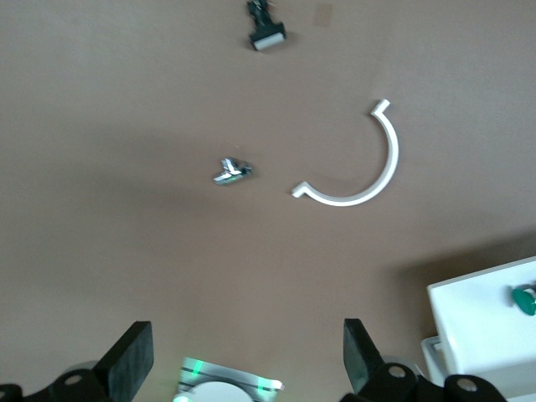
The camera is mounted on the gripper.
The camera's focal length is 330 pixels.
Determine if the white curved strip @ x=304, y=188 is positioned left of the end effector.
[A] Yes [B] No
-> [B]
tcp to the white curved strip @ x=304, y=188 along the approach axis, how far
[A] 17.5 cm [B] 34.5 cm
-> [B]
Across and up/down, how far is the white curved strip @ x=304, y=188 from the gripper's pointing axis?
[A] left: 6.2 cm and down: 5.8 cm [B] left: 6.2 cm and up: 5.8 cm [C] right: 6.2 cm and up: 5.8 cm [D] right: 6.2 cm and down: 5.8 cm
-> [C]
